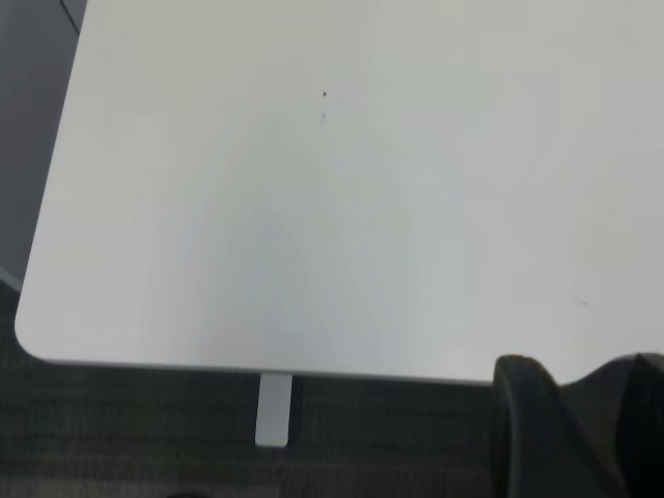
**Question:** How far from the camera would you say the spot at pixel (457,32) is?
A: 110.8cm
B: 56.0cm
**Answer:** B

**Question:** What is the depth value of the spot at pixel (157,245)?
A: 49.4cm
B: 184.7cm
C: 95.5cm
**Answer:** A

**Question:** which is nearer, the spot at pixel (99,483) or the spot at pixel (205,351)
A: the spot at pixel (99,483)
B: the spot at pixel (205,351)
**Answer:** B

**Question:** Which is farther from the spot the photo was taken from, the spot at pixel (577,244) or the spot at pixel (346,455)?
A: the spot at pixel (577,244)
B: the spot at pixel (346,455)
**Answer:** B

**Question:** Can you tell if the spot at pixel (354,238) is more than 36cm away from the camera?
A: No
B: Yes
**Answer:** B

